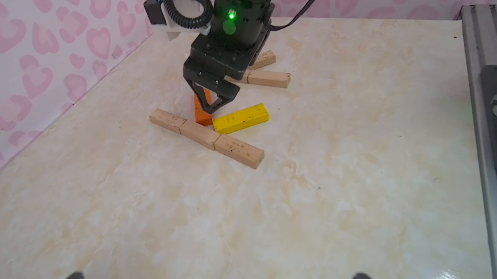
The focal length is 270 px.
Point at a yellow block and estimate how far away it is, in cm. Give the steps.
Pixel: (254, 115)
Edge pixels: (213, 128), (267, 111)
Size in the image = √((267 - 213)² + (128 - 111)²) = 57 px
Physical size ≈ 9.1 cm
Distance = focal length · physical size / size in the image = 270 · 9.1 / 57 = 43.1 cm
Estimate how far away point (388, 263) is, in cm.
27.3
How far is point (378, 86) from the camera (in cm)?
44.4
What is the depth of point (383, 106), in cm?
41.4
